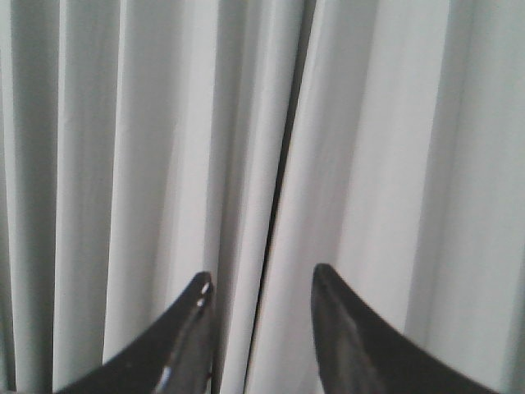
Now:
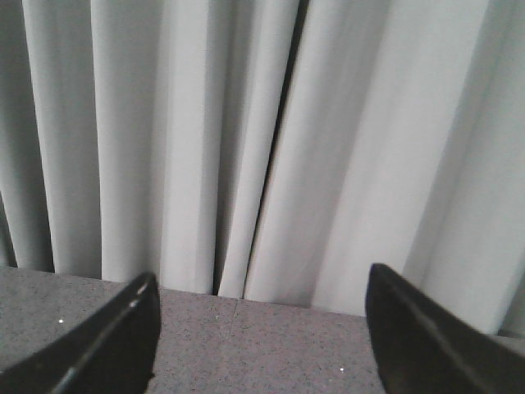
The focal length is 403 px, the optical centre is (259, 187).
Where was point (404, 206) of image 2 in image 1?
[388, 308]
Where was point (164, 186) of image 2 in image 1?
[166, 297]
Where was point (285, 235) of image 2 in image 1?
[280, 342]
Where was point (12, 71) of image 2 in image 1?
[40, 199]
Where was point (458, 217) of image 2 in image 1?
[442, 318]
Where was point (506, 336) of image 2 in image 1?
out of view
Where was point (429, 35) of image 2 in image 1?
[388, 161]
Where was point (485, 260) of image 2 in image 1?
[473, 361]
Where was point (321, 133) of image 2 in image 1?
[308, 243]
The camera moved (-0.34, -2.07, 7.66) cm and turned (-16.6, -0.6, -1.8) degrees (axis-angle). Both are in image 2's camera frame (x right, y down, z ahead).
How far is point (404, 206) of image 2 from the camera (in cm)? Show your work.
In image 1: (388, 308)
Lens distortion: small
With the camera's turn undone = (388, 308) rotated by (16.6, 0.6, 1.8) degrees = (385, 192)
Parallax in x = 385 - 404 = -19 px
Pixels from centre = 385 - 259 = 126 px
Depth = (focal length * move right - pixels from centre * move ahead) / parallax = (403 * (-0.34) - 126 * 7.66) / (-19) = (-137.02 - 965.16) / (-19) = -1102.18 / (-19) = 58.0 cm
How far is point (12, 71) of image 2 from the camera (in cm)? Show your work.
In image 1: (40, 199)
Lens distortion: small
With the camera's turn undone = (40, 199) rotated by (16.6, 0.6, 1.8) degrees = (39, 73)
Parallax in x = 39 - 12 = 27 px
Pixels from centre = 39 - 259 = -220 px
Depth = (focal length * move right - pixels from centre * move ahead) / parallax = (403 * (-0.34) - (-220) * 7.66) / 27 = (-137.02 - (-1685.2)) / 27 = 1548.18 / 27 = 57.3 cm
